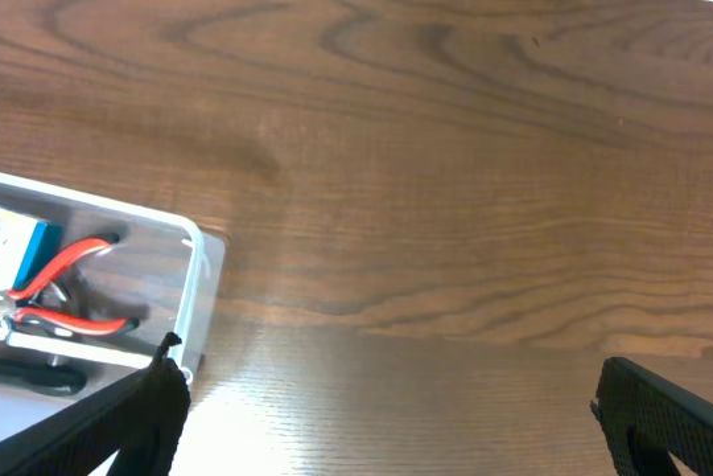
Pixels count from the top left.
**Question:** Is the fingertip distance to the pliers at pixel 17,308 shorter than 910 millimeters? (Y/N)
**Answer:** Y

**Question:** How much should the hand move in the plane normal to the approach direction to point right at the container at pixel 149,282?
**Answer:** 205 millimeters left, 116 millimeters down

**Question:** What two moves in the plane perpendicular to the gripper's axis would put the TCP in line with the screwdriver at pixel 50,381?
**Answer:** 263 millimeters left, 168 millimeters down

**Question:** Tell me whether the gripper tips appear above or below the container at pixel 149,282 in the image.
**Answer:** below

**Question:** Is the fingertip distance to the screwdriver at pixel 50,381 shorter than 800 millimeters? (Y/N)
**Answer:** Y

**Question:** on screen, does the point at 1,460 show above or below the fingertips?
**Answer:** below

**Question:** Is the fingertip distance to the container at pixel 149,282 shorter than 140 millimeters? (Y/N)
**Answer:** N

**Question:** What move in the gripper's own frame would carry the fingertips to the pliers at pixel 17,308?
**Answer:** 287 millimeters left, 115 millimeters down, 200 millimeters forward

